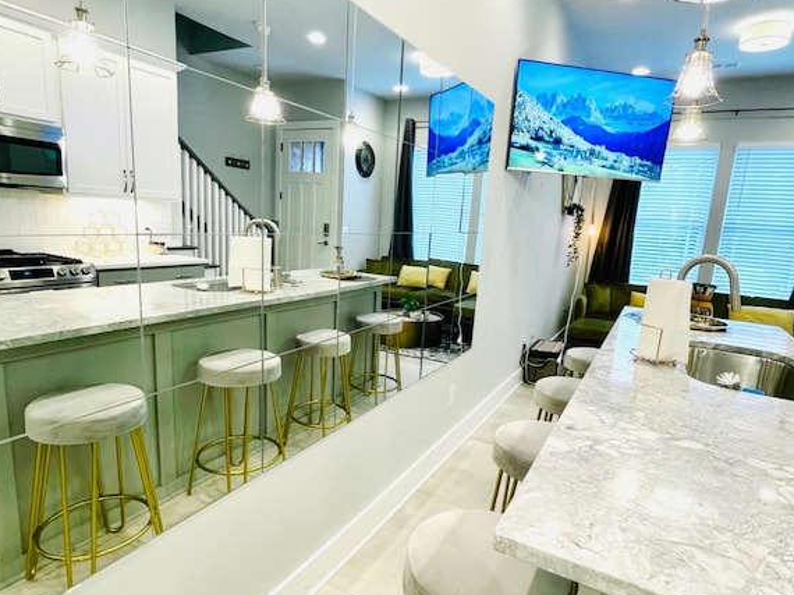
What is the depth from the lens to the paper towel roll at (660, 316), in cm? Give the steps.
Edge pixels: (671, 278), (660, 364)
Actual size across the view ≈ 31.4 cm
Apparent size = √((671 - 660)² + (364 - 278)²) = 87 px
Focal length ≈ 470 px
Distance = focal length · actual size / apparent size = 470 · 31.4 / 87 = 169.6 cm
